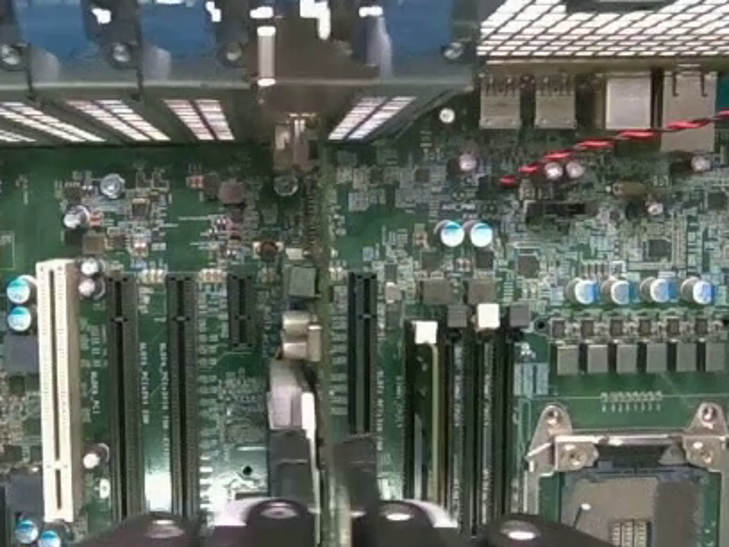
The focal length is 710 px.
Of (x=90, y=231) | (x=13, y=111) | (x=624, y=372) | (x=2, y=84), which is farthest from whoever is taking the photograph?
(x=624, y=372)

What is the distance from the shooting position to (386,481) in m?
0.24

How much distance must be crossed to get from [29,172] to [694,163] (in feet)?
0.73

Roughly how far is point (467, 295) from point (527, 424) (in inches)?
2.02

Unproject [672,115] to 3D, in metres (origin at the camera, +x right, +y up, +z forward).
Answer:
(0.093, 0.048, 0.222)

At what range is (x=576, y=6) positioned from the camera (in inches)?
4.55

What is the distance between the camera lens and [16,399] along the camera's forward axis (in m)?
0.23

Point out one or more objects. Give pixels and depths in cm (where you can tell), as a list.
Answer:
- gpu (290,422)
- motherboard (206,263): 23.4 cm
- CPU socket (626,467): 25.8 cm

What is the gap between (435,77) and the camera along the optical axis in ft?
0.43

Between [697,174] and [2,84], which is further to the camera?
[697,174]

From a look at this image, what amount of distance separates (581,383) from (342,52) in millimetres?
170

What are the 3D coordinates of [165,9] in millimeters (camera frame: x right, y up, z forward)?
(-32, 43, 110)

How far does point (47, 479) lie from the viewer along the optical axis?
0.722ft

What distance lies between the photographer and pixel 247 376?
23.9cm

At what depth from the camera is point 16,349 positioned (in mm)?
223

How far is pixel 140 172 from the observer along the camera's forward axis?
0.751 feet

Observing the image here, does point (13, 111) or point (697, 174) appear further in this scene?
point (697, 174)

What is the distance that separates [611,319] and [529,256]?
0.120 feet
